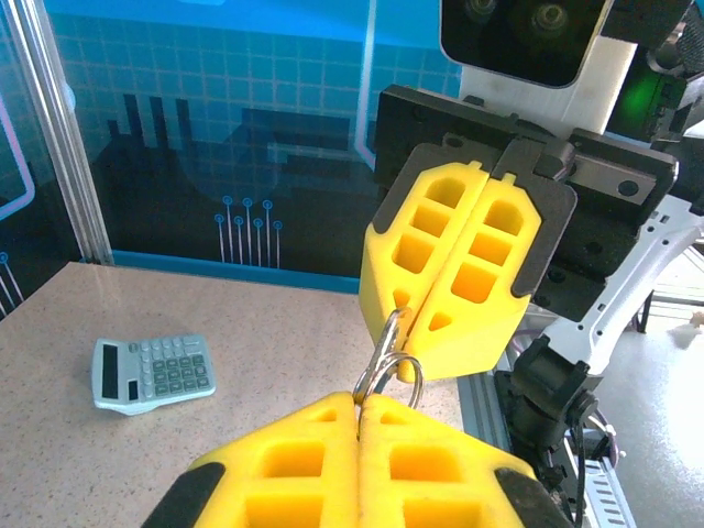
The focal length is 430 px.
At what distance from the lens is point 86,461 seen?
48.1 cm

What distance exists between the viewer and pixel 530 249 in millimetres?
119

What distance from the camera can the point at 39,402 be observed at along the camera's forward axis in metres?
0.54

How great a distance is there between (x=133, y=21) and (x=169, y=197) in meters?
0.28

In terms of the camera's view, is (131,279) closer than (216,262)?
Yes

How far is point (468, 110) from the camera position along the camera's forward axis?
5.84 inches

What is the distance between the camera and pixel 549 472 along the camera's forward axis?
1.616 ft

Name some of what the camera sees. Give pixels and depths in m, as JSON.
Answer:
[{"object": "calculator", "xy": [152, 372], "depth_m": 0.566}]

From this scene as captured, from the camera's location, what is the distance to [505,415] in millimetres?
563

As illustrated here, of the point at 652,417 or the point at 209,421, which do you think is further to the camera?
the point at 652,417

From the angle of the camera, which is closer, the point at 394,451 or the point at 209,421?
the point at 394,451

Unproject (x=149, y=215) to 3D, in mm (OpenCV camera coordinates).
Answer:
(-381, -91, 802)

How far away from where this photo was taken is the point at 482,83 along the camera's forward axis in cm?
15.3

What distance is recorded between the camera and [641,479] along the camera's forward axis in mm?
518

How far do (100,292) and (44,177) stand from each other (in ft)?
0.69

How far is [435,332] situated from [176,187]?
0.75 metres

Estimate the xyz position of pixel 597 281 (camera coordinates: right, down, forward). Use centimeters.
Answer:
(9.1, 0.7, 15.8)

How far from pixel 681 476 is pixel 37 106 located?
1044 millimetres
